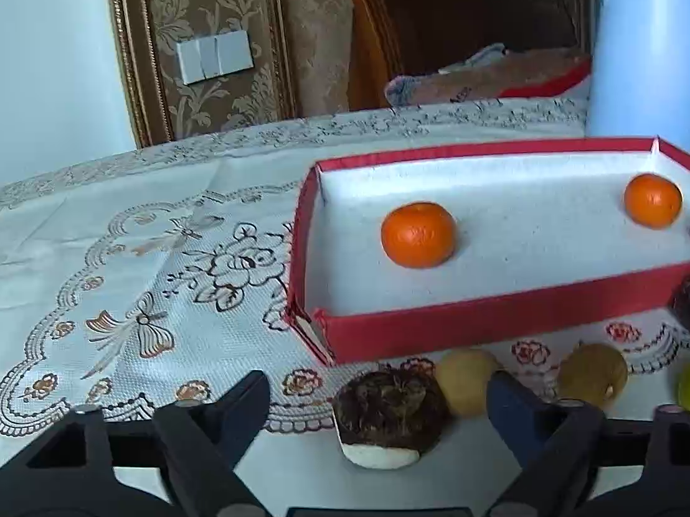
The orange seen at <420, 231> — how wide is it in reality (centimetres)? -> About 4.3 centimetres.
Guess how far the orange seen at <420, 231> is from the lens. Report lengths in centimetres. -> About 26.0 centimetres.
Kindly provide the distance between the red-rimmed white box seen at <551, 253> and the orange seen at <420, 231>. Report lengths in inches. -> About 3.5 inches.
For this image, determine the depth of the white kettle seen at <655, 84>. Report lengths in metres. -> About 0.378 metres.
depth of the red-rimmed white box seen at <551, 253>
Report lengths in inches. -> About 11.0 inches.
